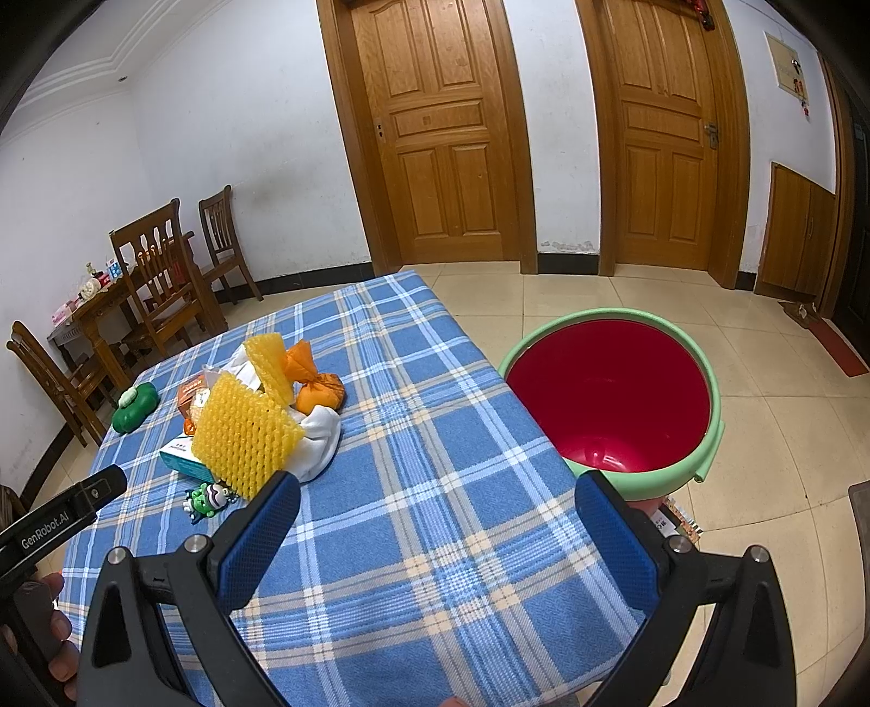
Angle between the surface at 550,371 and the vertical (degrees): 3°
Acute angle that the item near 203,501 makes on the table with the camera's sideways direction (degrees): 27°
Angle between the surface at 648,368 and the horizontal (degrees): 89°
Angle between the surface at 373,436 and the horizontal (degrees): 0°
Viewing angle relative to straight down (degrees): 56°
